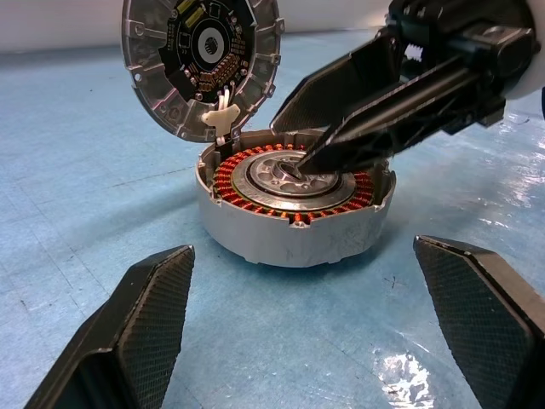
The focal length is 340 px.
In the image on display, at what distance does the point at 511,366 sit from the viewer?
2.48 inches

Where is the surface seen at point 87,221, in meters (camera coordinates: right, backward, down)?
(-0.088, -0.158, 0.007)

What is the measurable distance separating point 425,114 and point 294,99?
67 mm

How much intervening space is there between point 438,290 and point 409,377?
0.115ft

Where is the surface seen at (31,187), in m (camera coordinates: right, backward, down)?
(-0.129, -0.176, -0.010)

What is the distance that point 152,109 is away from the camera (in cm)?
13.4

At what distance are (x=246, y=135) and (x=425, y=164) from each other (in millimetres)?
131

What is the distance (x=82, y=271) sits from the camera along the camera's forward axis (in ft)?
0.435

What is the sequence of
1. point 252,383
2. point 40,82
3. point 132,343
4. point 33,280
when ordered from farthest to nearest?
1. point 40,82
2. point 33,280
3. point 252,383
4. point 132,343

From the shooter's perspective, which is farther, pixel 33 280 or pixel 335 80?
pixel 335 80

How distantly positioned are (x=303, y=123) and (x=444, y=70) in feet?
0.228

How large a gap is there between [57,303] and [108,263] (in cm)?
2.3

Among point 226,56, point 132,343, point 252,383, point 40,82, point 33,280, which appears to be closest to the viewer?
point 132,343

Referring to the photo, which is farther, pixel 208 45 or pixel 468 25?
pixel 208 45

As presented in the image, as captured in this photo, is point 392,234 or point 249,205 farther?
point 392,234

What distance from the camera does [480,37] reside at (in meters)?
0.114

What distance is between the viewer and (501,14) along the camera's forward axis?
0.119 m

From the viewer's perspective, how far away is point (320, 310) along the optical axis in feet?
0.412

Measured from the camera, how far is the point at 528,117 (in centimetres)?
33.4

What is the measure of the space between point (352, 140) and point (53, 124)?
0.752ft

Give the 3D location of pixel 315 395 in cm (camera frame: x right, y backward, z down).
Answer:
(1.3, -10.1, 5.7)

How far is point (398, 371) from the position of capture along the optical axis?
109 mm

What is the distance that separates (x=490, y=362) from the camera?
69mm
